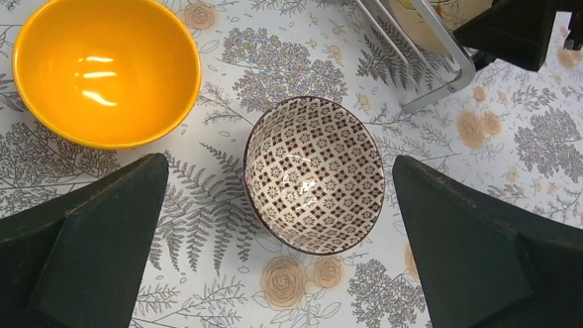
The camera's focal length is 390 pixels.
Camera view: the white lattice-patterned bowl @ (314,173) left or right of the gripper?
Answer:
Right.
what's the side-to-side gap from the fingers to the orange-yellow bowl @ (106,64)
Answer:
Left: 12.8 centimeters.
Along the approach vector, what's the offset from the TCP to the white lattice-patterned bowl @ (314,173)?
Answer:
9.6 centimeters.
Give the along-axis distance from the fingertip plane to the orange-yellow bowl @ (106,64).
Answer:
12.6 centimeters.
